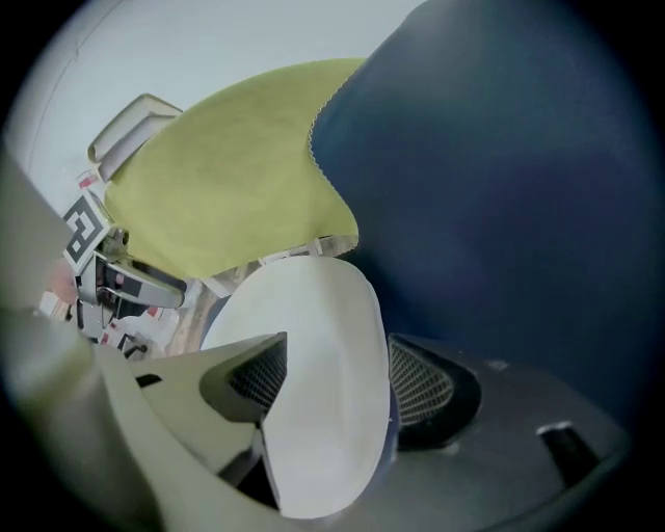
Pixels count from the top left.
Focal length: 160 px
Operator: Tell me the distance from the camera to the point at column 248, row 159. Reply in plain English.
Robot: 0.204 m or so.
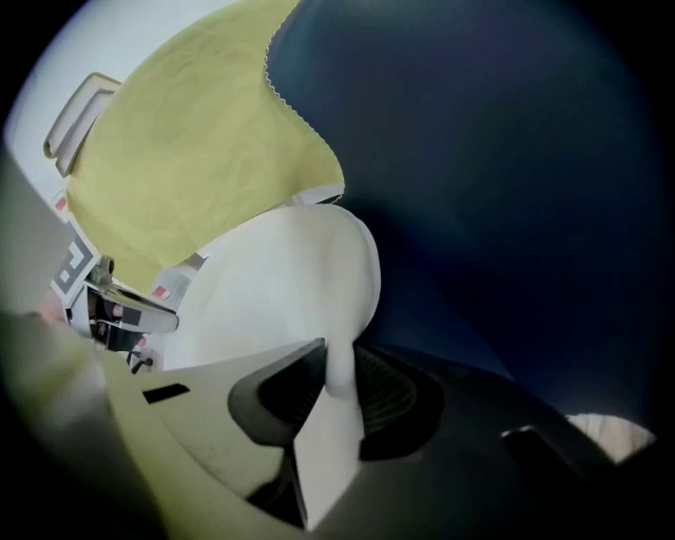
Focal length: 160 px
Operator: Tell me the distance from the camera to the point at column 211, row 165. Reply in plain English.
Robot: 0.181 m or so.
